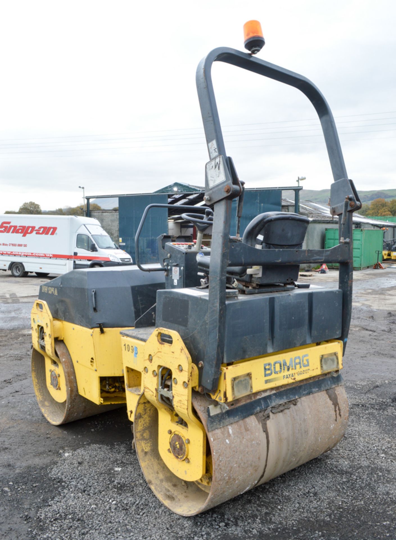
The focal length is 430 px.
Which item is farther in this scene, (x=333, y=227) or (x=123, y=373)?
(x=333, y=227)

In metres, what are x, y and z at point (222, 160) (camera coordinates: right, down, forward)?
(0.12, -0.55, 2.16)

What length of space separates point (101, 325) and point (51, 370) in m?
0.96

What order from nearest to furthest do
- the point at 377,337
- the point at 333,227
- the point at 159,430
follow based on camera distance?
the point at 159,430
the point at 377,337
the point at 333,227

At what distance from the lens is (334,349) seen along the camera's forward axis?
2.85 metres

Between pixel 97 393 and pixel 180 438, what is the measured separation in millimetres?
1042

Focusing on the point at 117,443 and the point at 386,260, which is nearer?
the point at 117,443

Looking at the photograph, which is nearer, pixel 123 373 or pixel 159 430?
pixel 159 430

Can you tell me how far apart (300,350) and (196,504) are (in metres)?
1.11

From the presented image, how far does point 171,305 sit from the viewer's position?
2.59 meters

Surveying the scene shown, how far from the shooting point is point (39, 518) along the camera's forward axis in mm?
2570

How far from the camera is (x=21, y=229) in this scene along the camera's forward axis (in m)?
17.3

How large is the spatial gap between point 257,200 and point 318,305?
19.0 meters

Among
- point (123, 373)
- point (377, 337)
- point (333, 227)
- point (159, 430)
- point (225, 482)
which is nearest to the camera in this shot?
point (225, 482)

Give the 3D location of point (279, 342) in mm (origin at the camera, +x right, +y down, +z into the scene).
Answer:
(475, 424, 2516)

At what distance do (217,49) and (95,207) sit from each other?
49.9 m

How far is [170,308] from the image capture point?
2590mm

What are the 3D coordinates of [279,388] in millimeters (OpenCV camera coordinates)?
(505, 733, 2662)

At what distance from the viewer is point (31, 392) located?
4738mm

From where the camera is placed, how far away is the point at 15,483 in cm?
295

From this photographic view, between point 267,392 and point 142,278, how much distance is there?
144 centimetres

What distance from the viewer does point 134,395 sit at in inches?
116

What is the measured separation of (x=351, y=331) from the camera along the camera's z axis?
7887 millimetres
